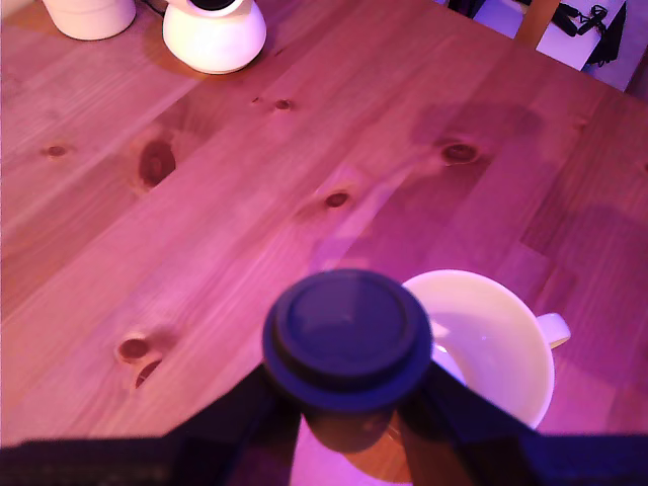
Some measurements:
> Someone wants to drag the handle at (552, 327) to the dark round coffee capsule at (348, 333). Do they drag it right or left in the picture?
left
> Quick check: is the dark round coffee capsule at (348, 333) more than 0.7 in wide?
yes
> Compared with the dark round coffee capsule at (348, 333), which side is the cup at (495, 344) on in the image, left or right?
right
> When the cup at (495, 344) is the comparison point, does the dark round coffee capsule at (348, 333) sit closer to the camera or farther from it?
closer
> Camera-relative depth: does the dark round coffee capsule at (348, 333) move closer or farther to get to the handle at (552, 327)?
farther
